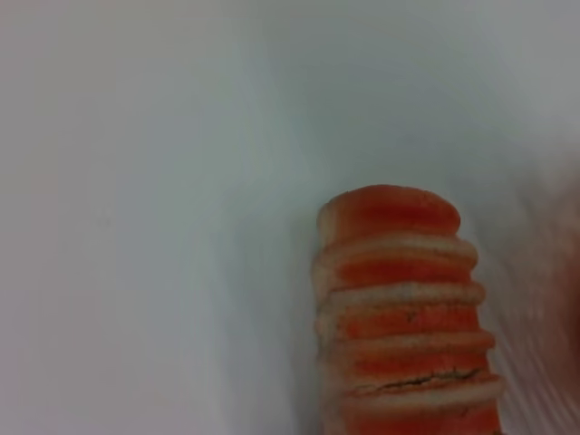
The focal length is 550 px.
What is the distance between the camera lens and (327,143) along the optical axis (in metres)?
0.24

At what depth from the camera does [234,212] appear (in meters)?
0.22

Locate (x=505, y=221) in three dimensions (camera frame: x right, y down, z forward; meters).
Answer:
(0.098, 0.001, 0.246)

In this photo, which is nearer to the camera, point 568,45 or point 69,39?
point 69,39

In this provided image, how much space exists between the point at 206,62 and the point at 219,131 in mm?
33

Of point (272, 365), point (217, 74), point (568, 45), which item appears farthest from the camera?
point (568, 45)

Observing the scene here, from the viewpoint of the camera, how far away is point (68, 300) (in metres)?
0.19

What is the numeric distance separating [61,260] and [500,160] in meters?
0.19

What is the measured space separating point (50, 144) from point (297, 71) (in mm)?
108

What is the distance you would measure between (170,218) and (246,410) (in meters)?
0.07

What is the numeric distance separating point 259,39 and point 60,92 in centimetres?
8.8

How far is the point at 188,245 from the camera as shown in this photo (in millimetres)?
209

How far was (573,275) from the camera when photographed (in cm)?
24.5

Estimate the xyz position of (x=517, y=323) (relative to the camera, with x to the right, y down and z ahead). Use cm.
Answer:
(9.6, 4.3, 23.1)

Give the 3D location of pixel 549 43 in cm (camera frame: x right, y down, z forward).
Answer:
(13.8, -9.2, 28.9)

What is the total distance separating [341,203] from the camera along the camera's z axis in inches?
7.89

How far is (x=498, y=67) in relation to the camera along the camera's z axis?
0.28 m

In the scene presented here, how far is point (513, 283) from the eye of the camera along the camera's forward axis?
0.777 ft

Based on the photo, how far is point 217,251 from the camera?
0.21 metres

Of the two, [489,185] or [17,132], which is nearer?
[17,132]

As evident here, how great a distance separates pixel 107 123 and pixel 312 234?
0.09 meters

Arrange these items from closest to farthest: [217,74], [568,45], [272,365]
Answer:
1. [272,365]
2. [217,74]
3. [568,45]

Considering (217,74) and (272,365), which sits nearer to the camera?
(272,365)
